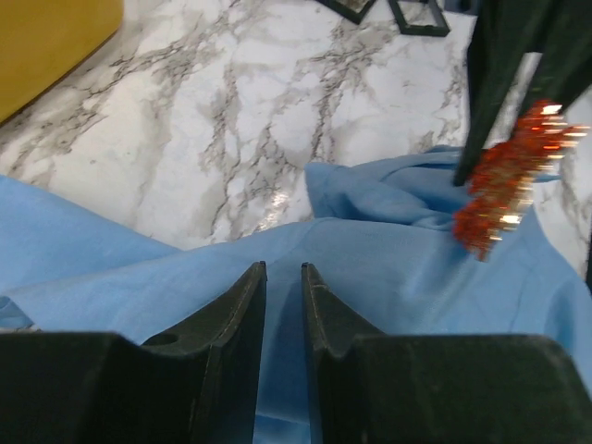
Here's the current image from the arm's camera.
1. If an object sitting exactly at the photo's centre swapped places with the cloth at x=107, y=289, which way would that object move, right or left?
Left
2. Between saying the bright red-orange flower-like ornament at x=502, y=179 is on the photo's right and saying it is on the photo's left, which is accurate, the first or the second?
The first
